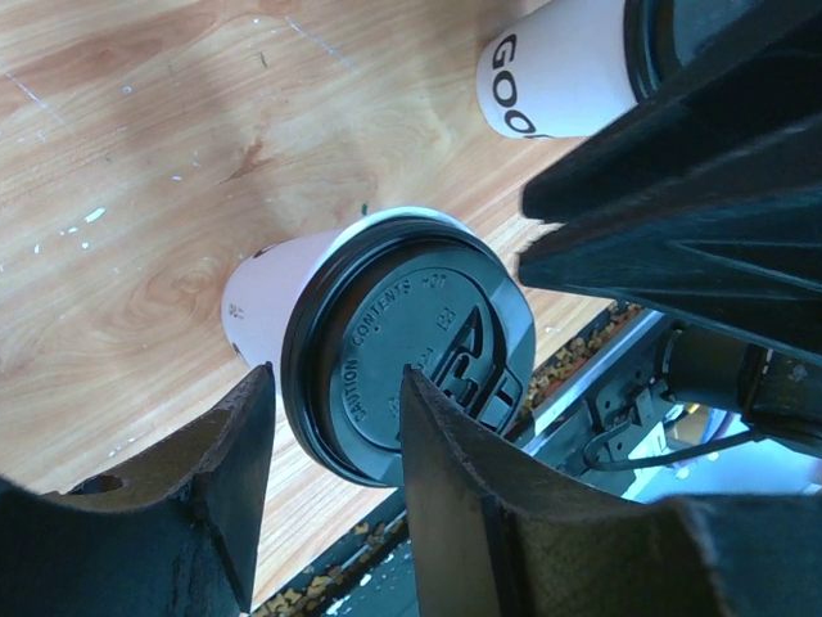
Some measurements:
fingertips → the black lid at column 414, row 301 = 3 cm.
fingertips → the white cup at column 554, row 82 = 21 cm.
